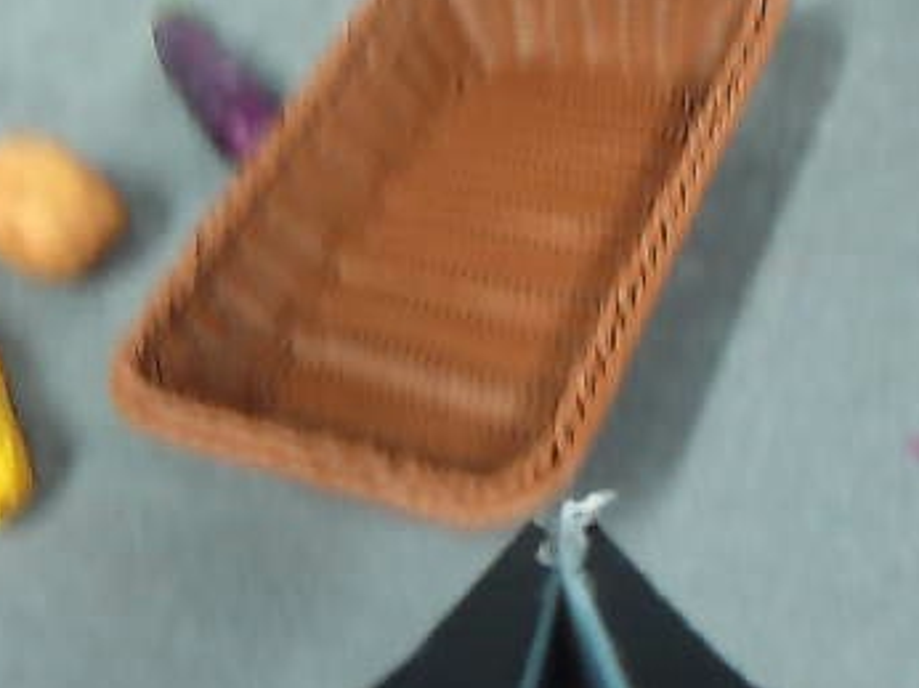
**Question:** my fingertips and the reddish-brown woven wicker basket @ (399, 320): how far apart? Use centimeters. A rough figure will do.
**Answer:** 38

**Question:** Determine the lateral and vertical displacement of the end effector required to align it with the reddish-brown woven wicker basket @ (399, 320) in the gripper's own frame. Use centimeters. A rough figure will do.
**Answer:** left: 7; down: 11

